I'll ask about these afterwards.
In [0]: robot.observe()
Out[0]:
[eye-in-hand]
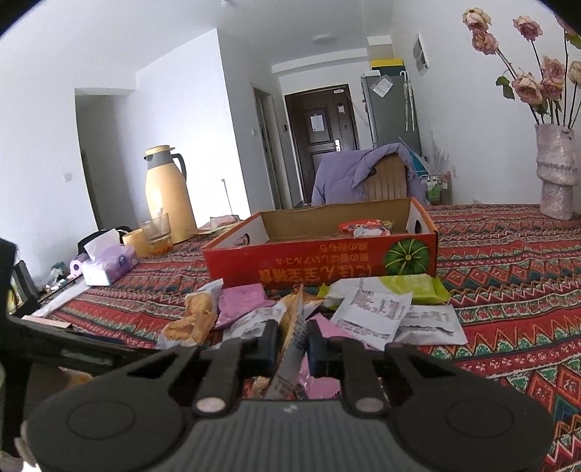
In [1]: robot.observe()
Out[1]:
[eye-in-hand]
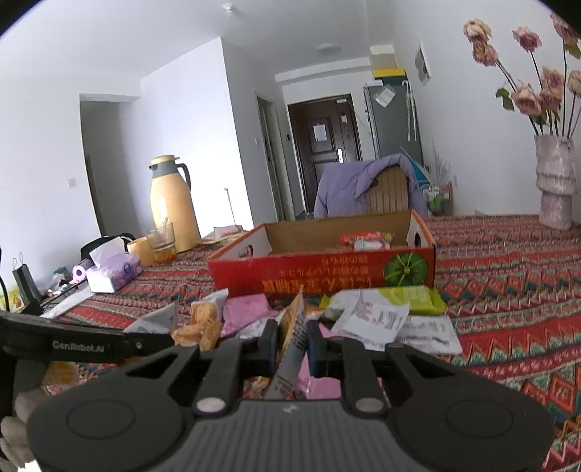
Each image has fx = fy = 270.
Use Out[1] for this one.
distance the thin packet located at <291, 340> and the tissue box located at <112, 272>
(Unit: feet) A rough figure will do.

Somewhere around 2 ft.

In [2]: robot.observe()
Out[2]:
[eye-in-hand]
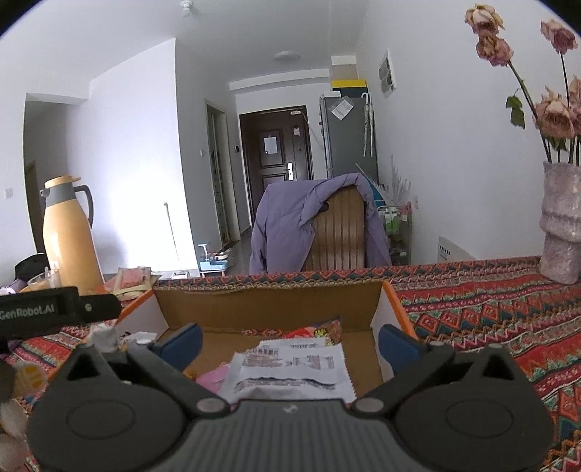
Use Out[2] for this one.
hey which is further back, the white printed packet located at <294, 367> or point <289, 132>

Point <289, 132> is the more distant one.

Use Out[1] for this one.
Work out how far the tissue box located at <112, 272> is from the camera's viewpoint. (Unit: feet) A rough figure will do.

2 ft from the camera.

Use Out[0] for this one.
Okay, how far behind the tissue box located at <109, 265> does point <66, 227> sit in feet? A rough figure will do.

Close to 5 ft.

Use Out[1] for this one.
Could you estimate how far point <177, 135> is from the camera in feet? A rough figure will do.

It's 9 ft away.

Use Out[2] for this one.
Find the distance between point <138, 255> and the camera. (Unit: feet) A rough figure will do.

Point <138, 255> sits about 9 ft away.

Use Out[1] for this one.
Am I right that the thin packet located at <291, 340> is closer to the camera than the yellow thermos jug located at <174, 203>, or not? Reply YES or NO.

YES

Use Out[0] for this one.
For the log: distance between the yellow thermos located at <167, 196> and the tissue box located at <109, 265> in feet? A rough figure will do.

1 ft

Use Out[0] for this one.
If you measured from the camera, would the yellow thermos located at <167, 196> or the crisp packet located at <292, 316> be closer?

The crisp packet.

